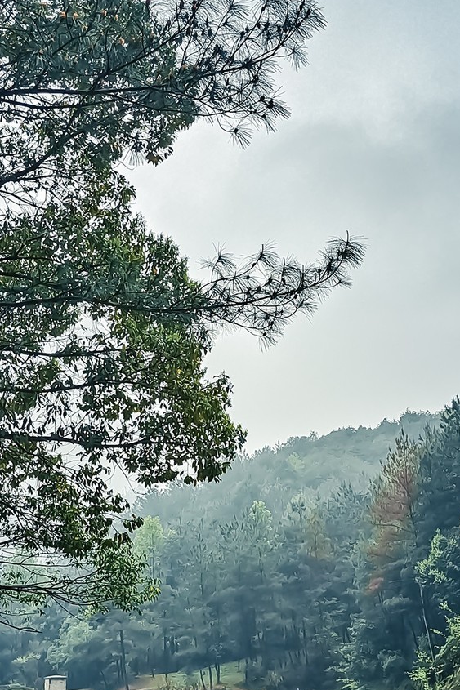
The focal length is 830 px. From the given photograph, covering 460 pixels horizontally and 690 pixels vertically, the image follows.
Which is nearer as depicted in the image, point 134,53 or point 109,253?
point 134,53

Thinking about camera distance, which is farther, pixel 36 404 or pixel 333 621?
pixel 333 621

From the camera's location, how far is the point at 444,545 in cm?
3498

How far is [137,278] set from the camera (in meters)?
5.68

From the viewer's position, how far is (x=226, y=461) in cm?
769

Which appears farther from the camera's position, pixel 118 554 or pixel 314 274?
pixel 118 554

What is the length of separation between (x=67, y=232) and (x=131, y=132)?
1485 millimetres

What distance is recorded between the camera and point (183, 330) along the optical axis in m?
6.23

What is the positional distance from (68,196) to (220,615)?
45018 mm

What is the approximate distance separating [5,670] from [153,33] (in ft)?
185

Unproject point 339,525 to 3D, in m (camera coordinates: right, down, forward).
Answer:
(6.93, 11.66, 53.79)

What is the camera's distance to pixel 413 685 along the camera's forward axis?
3613cm

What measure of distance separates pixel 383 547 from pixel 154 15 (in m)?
37.4

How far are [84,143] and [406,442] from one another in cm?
3996

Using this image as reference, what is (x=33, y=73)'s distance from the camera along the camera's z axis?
516 centimetres

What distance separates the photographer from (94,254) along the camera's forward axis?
22.2ft

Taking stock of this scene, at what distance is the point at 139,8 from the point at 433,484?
36.0 m

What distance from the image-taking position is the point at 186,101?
18.2 ft

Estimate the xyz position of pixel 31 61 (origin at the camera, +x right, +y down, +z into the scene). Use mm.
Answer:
(-1235, -1745, 5147)

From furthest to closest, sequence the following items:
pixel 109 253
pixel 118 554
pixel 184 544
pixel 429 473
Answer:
1. pixel 184 544
2. pixel 429 473
3. pixel 118 554
4. pixel 109 253

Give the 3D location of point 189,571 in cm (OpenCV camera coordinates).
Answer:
(-263, 1432, 5180)

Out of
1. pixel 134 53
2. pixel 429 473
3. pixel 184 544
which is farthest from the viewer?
pixel 184 544

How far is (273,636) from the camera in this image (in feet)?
164
